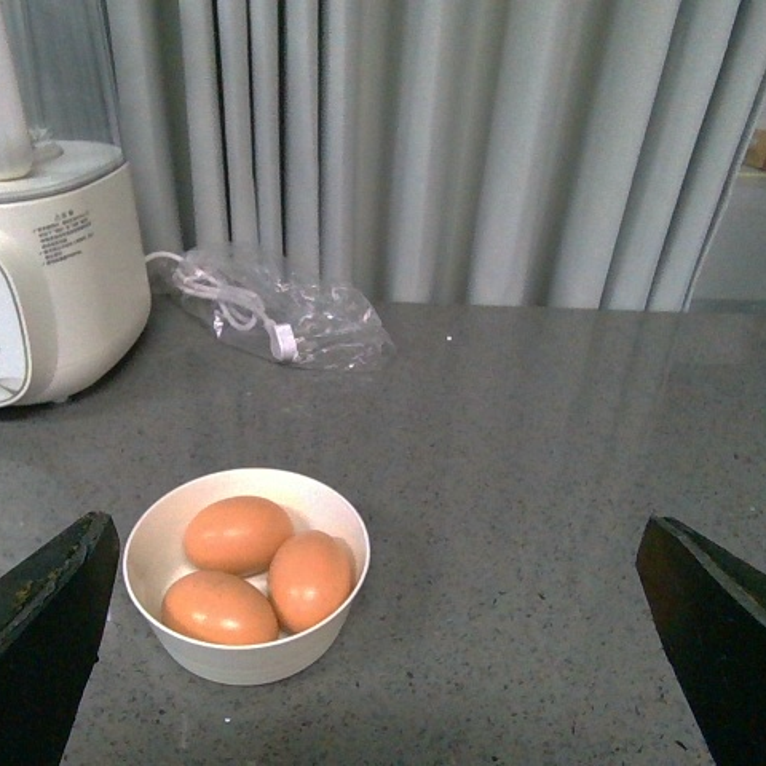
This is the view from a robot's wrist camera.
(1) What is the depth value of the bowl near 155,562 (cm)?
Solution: About 32.9 centimeters
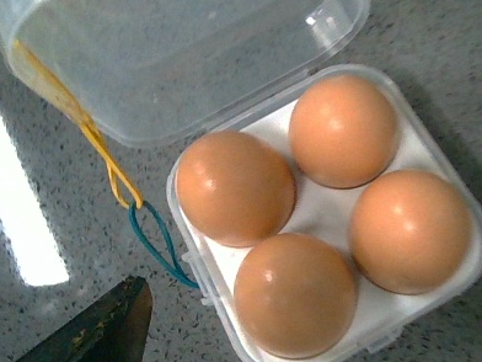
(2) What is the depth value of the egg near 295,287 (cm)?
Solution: About 14.9 centimeters
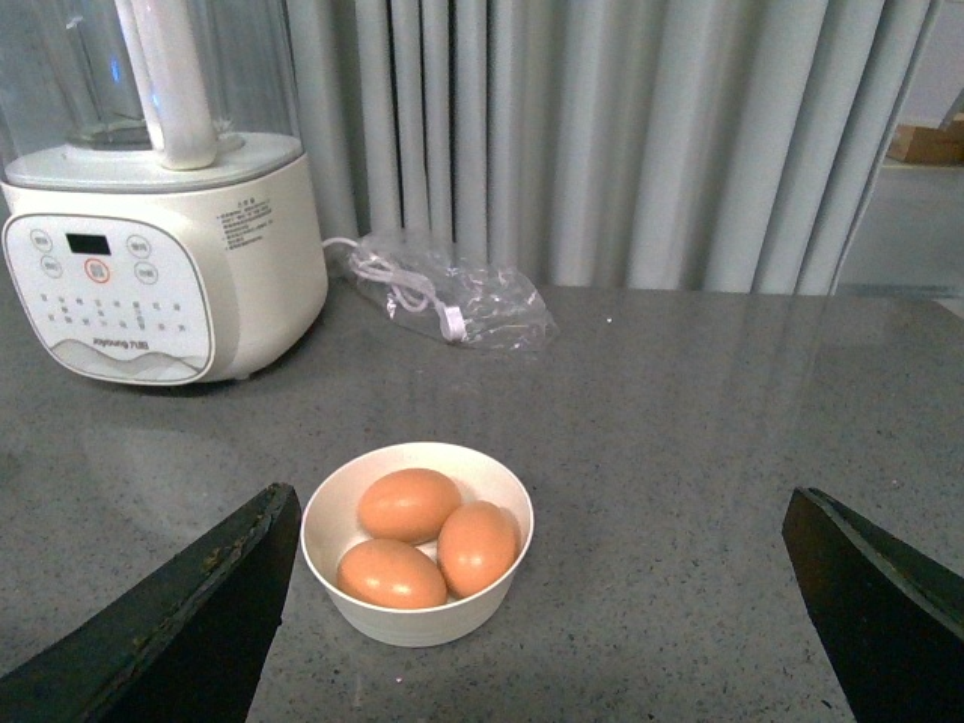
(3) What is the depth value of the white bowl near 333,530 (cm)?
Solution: About 32.9 centimeters
